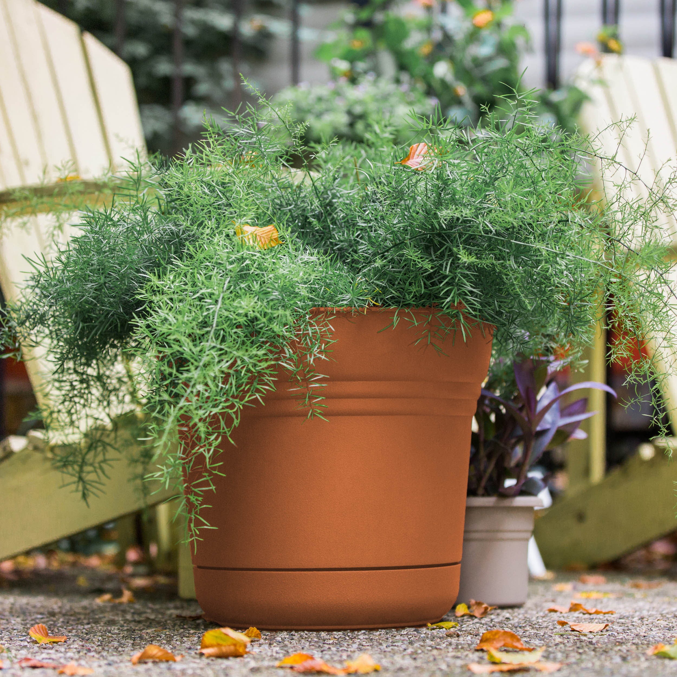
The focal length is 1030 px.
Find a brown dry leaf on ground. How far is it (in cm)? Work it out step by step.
Location: (577, 608)
Edges: (549, 608), (615, 612)
Size in pixels = √((615 - 549)² + (612 - 608)²) = 66 px
Actual size ≈ 8.1 cm
Depth = focal length · actual size / size in pixels = 1030 · 8.1 / 66 = 126.4 cm
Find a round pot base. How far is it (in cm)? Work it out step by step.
Location: (326, 598)
Edges: (198, 598), (454, 596)
Size in pixels = √((454 - 198)² + (598 - 596)²) = 256 px
Actual size ≈ 27.3 cm
Depth = focal length · actual size / size in pixels = 1030 · 27.3 / 256 = 109.8 cm
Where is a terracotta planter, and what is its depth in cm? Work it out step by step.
Location: (347, 488)
Edges: (244, 626), (474, 328)
Size in pixels = √((474 - 244)² + (626 - 328)²) = 376 px
Actual size ≈ 39.9 cm
Depth = focal length · actual size / size in pixels = 1030 · 39.9 / 376 = 109.3 cm
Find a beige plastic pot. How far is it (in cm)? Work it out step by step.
Location: (497, 549)
Edges: (489, 603), (504, 499)
Size in pixels = √((504 - 489)² + (603 - 499)²) = 105 px
Actual size ≈ 13.2 cm
Depth = focal length · actual size / size in pixels = 1030 · 13.2 / 105 = 129.5 cm
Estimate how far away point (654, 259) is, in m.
1.11
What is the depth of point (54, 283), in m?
1.16
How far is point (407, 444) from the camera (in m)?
1.11
